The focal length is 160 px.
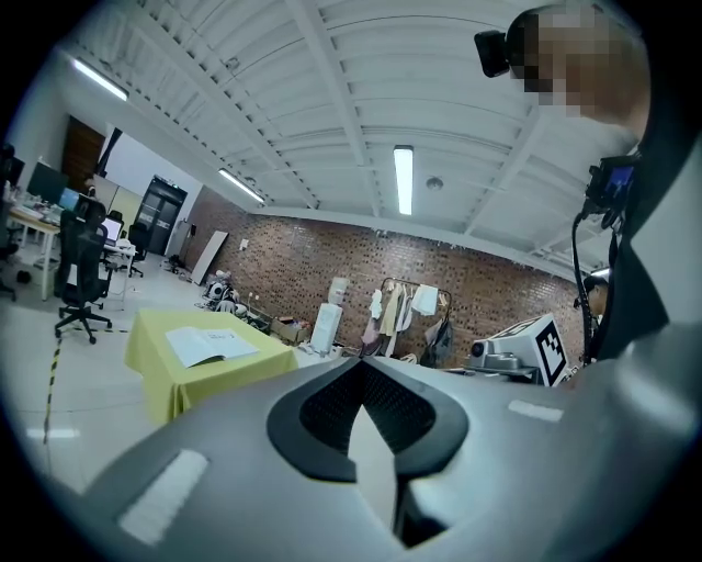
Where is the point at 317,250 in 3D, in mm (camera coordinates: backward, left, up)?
(-3370, 822, 568)

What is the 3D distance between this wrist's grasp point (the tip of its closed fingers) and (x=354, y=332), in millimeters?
2927

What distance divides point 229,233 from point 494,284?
669.3 cm

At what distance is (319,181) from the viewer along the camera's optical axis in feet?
9.292

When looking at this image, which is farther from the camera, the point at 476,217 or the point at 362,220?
the point at 362,220

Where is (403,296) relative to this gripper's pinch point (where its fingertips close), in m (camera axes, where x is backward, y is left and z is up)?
(-2.100, -0.617, -0.204)

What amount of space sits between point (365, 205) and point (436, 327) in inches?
103.19

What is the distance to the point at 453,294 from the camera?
8.435 ft

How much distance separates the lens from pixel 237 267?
12.736 ft

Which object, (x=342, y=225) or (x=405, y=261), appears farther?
(x=342, y=225)

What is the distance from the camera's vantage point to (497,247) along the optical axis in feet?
8.063

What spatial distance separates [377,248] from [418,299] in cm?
123.9

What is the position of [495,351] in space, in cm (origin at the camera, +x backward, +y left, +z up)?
(-15.2, -16.1, -8.6)

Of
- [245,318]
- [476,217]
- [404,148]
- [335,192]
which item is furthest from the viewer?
[335,192]

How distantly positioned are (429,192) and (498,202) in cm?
103.9

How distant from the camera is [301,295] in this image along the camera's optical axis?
327.0 centimetres

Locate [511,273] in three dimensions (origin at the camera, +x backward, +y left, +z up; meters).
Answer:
(-2.342, -2.762, 0.075)

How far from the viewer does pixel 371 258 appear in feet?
10.027

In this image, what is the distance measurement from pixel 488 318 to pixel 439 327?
104.0 centimetres

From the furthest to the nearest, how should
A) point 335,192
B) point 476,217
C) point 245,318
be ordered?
point 335,192
point 245,318
point 476,217

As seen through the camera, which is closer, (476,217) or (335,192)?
(476,217)

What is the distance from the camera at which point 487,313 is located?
2.360 meters

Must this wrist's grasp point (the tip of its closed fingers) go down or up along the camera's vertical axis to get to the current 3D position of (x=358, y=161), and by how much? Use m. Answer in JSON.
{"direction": "up", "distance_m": 1.528}

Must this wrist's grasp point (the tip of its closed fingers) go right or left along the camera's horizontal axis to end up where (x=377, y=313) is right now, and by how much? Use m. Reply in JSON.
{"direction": "right", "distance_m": 0.292}

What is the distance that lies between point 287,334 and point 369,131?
10.237ft

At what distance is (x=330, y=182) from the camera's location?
2796 millimetres

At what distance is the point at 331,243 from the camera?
130.79 inches
